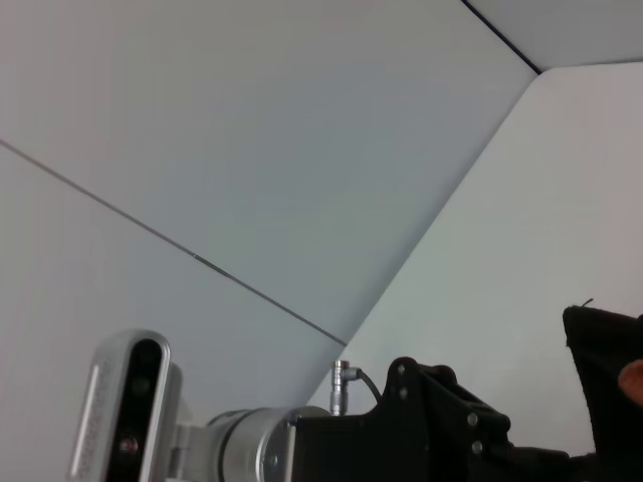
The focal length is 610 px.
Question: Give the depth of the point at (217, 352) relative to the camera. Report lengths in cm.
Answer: 72.5

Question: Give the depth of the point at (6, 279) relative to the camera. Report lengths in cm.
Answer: 63.6

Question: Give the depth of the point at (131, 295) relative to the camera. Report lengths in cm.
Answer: 67.8

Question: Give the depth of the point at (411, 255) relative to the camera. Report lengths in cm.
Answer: 73.4

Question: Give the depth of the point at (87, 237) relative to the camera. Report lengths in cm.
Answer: 65.1

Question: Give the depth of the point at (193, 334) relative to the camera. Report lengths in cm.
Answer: 71.1

